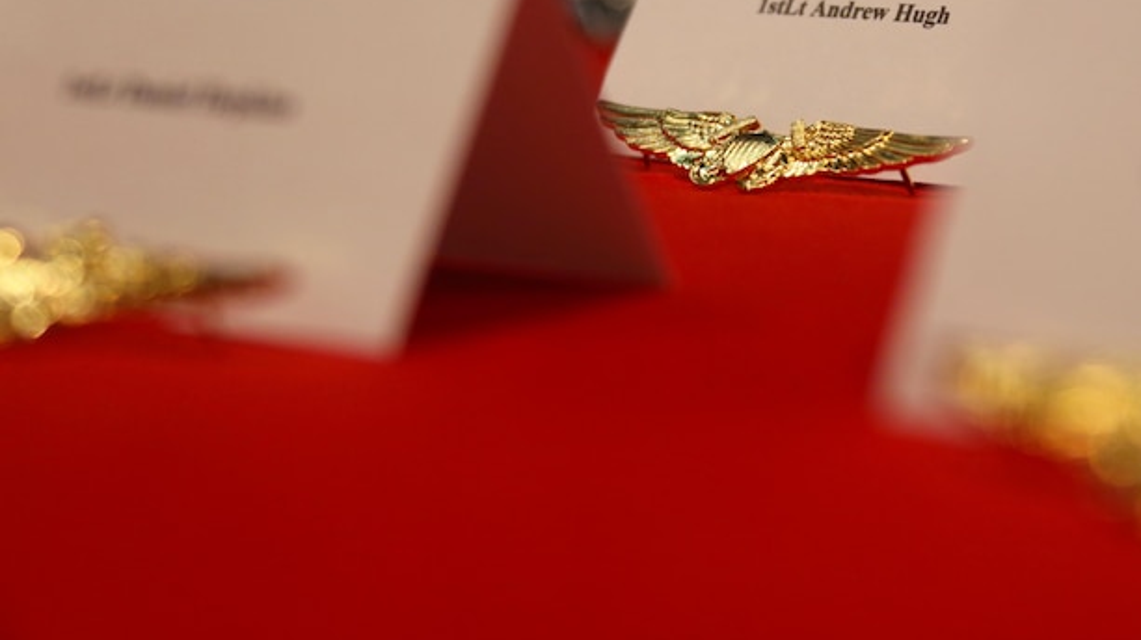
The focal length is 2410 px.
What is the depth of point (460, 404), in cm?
36.1
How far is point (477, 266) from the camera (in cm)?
40.4
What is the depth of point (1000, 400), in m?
0.34
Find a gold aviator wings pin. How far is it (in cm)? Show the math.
Location: (765, 147)
Opposite edges: (605, 125), (966, 147)
Span in pixels = sqrt((966 - 605)**2 + (147 - 125)**2) = 362 px
True span ~ 6.9 cm
Distance from the camera = focal length * true span / span in pixels = 2410 * 6.9 / 362 = 45.9 cm
